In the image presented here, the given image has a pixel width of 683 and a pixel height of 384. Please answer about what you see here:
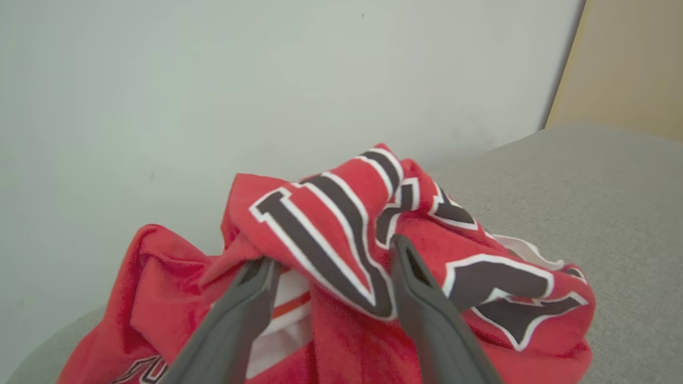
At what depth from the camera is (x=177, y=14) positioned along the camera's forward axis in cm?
38.0

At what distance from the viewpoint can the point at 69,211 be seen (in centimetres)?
38.4

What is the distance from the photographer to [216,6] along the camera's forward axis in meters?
0.400

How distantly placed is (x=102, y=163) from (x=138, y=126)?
65mm

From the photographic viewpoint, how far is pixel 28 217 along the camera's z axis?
360 millimetres

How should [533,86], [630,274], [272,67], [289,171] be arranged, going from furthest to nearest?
1. [533,86]
2. [289,171]
3. [272,67]
4. [630,274]

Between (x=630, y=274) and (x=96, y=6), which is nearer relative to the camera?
(x=630, y=274)

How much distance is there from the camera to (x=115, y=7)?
34.5 cm

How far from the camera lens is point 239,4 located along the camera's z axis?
41.4 cm

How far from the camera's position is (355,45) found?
530mm

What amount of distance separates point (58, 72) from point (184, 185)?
0.189 m

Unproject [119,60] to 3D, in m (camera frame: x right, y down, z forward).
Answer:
(-0.258, -0.153, 0.364)

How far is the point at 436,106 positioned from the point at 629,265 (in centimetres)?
52.7

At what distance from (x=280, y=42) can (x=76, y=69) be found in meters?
0.250

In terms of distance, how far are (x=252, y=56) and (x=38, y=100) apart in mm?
253

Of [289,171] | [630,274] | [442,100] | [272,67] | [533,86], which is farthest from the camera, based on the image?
[533,86]

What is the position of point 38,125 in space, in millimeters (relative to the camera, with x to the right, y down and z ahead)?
(-341, -76, 339)

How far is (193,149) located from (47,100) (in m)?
0.163

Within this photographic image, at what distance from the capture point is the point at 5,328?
379mm

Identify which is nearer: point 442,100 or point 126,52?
point 126,52

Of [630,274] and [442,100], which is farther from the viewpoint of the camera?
[442,100]

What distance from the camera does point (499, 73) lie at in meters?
0.779

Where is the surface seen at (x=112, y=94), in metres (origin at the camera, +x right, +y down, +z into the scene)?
(-0.273, -0.116, 0.370)
